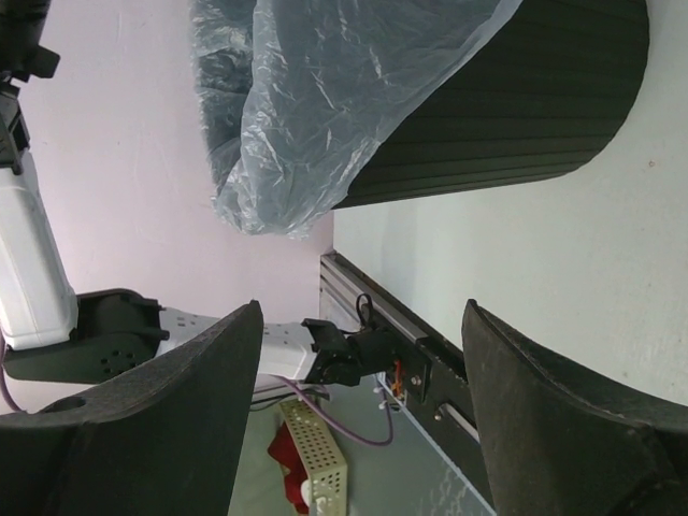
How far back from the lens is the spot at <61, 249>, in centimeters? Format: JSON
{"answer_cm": 76.7}

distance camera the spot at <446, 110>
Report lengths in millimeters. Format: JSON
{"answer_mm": 255}

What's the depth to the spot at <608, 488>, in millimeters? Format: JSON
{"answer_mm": 59}

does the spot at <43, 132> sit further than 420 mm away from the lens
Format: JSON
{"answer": true}

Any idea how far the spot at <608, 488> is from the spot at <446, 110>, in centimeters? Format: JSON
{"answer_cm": 22.7}

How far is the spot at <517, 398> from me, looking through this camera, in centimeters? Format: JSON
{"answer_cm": 9.4}

